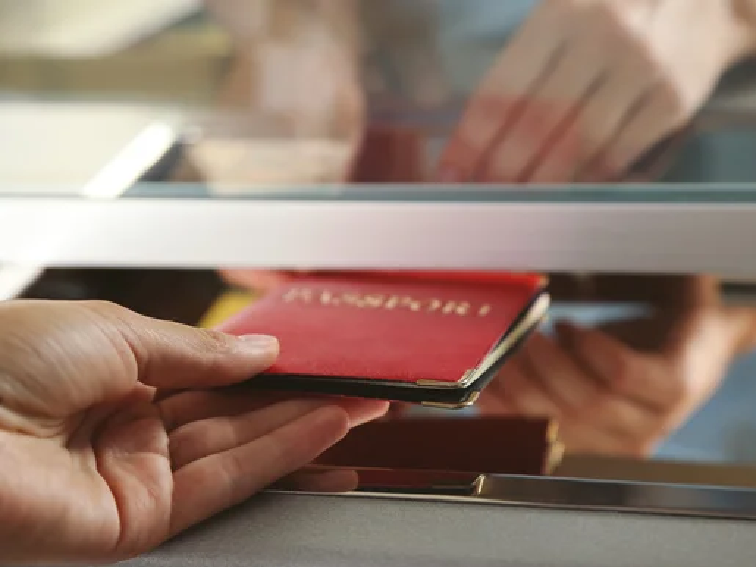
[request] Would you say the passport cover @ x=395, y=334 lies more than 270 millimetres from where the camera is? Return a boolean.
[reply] true
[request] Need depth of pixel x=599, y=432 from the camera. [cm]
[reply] approximately 51.9 centimetres
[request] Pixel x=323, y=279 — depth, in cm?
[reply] approximately 57.7 centimetres
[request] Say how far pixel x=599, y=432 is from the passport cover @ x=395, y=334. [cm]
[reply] approximately 7.3 centimetres
